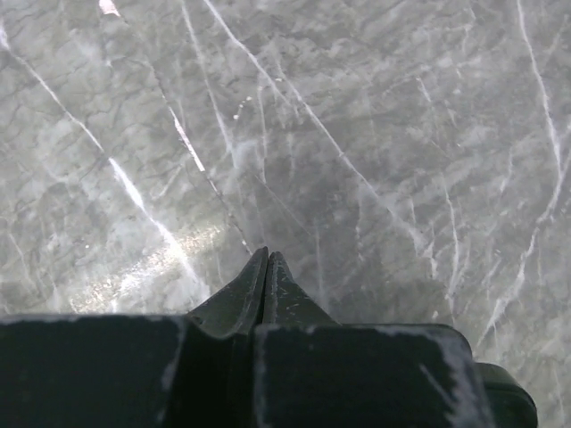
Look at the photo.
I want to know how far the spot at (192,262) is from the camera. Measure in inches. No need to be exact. 8 in.
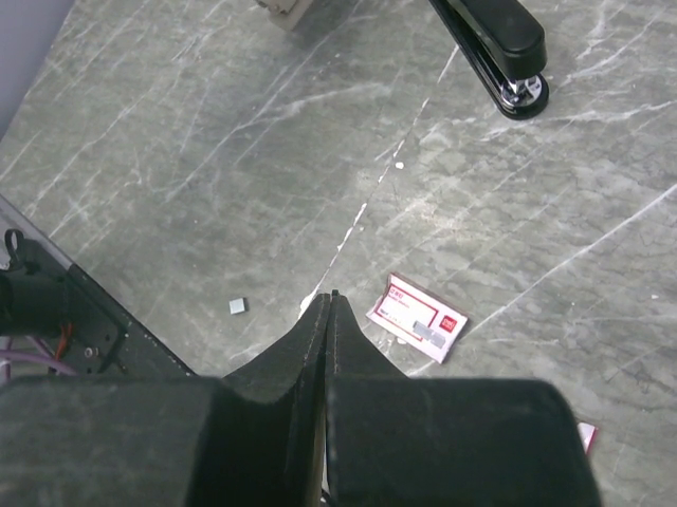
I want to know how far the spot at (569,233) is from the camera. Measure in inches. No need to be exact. 12 in.
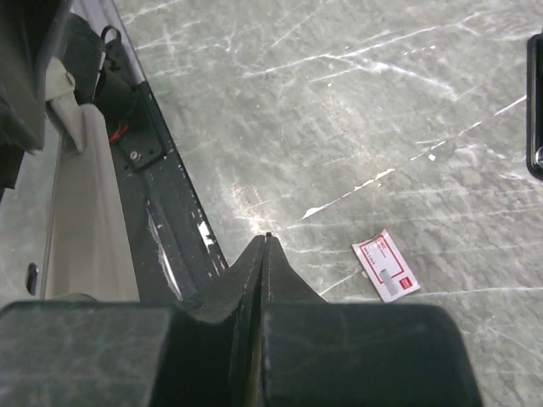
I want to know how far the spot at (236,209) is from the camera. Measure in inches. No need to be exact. 16 in.
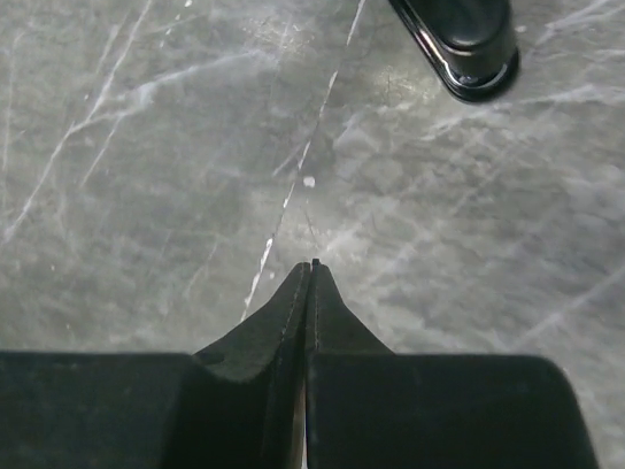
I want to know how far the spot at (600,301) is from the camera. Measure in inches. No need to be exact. 8 in.
